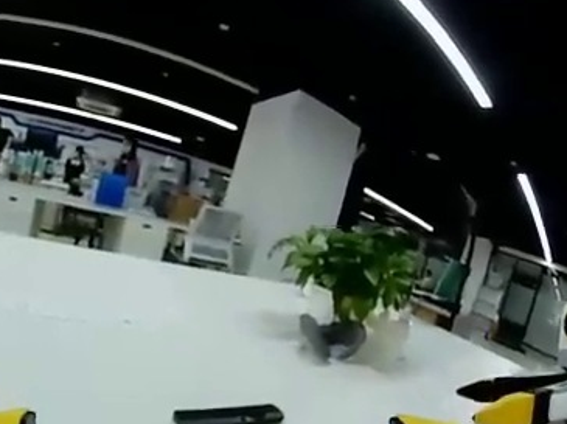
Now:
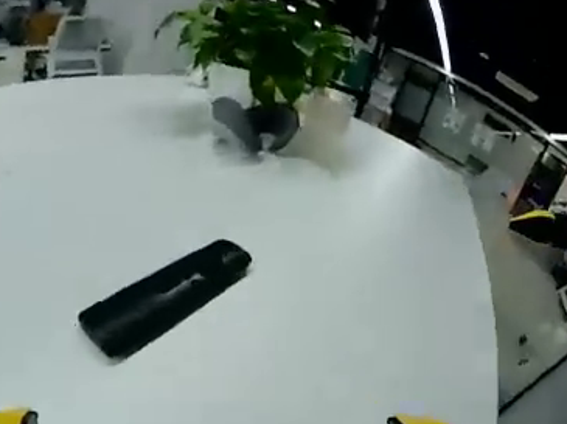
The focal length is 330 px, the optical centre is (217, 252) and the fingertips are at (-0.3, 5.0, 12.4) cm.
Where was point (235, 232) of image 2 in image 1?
[284, 404]
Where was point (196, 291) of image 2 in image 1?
[243, 423]
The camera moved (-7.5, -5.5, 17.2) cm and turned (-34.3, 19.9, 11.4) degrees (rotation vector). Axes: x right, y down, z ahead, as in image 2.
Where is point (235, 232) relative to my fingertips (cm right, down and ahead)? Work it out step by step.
Match in image 1: (284, 404)
Lens distortion: too large to triangulate
Depth by eye: about 33.9 cm
Right of the camera = (x - centre x) * depth / focal length = (235 - 217) * 33.9 / 330 = 1.8 cm
Down from the camera = (y - centre y) * depth / focal length = (232 - 252) * 33.9 / 330 = -2.1 cm
Offset = (right, down, depth) - fingertips = (1.8, -2.1, 33.9) - (-0.3, 5.0, 12.4) = (2.1, -7.1, 21.5) cm
Between the fingers? no
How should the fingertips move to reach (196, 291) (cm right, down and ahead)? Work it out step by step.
Match in image 1: (243, 423)
Lens distortion: too large to triangulate
Depth by eye: about 24.6 cm
Right of the camera = (x - centre x) * depth / focal length = (196 - 217) * 24.6 / 330 = -1.6 cm
Down from the camera = (y - centre y) * depth / focal length = (291 - 252) * 24.6 / 330 = 2.9 cm
Offset = (right, down, depth) - fingertips = (-1.6, 2.9, 24.6) - (-0.3, 5.0, 12.4) = (-1.3, -2.1, 12.2) cm
Between the fingers? no
